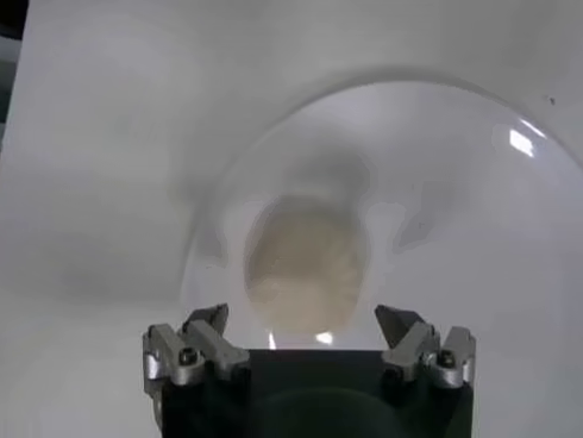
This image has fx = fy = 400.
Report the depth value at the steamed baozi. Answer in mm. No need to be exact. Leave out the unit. 279
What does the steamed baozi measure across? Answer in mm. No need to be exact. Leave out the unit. 82
